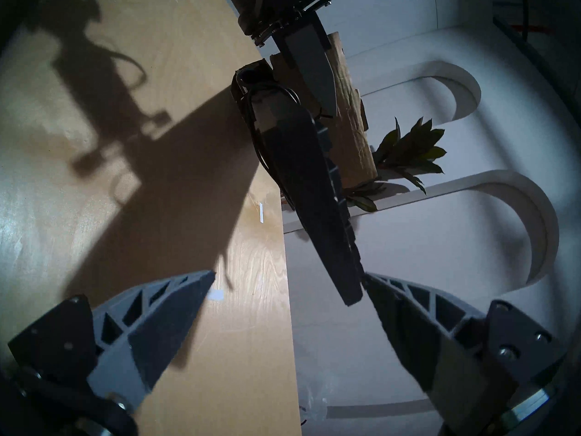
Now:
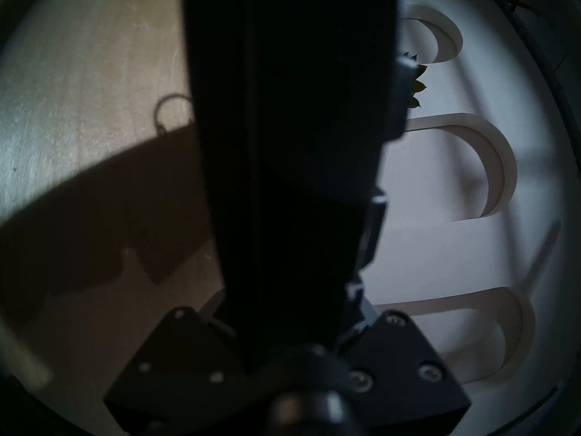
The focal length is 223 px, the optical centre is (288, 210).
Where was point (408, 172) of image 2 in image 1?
[442, 242]
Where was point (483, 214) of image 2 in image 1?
[529, 279]
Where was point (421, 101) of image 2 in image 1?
[443, 166]
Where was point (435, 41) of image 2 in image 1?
[452, 96]
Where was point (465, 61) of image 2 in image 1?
[486, 112]
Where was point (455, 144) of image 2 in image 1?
[490, 204]
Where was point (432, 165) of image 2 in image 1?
[468, 231]
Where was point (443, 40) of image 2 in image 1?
[460, 93]
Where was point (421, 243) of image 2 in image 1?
hidden
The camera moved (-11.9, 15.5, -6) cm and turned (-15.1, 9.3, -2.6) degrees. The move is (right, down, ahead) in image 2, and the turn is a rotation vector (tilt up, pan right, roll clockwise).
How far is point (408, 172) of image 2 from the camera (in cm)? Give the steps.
Same point in image 1: (442, 242)
Lens distortion: too large to triangulate
Depth ≈ 169.6 cm
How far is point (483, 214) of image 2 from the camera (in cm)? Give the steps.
Same point in image 1: (529, 279)
Lens distortion: too large to triangulate
Depth ≈ 151.3 cm
